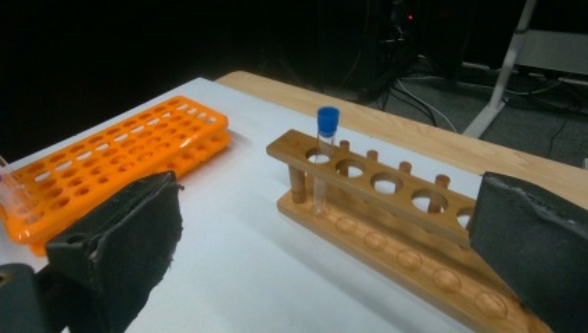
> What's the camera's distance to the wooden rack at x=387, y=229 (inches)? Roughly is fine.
11 in
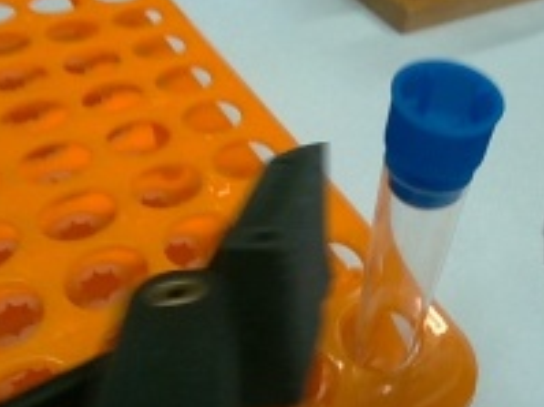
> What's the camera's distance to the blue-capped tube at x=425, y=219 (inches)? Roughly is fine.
4 in
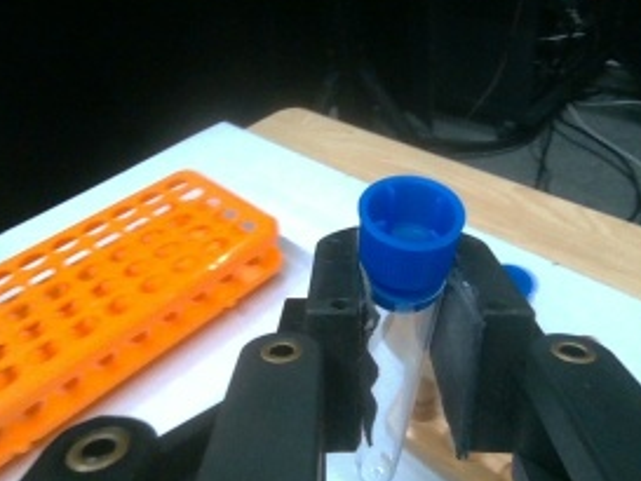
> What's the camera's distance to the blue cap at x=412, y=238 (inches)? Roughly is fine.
3 in
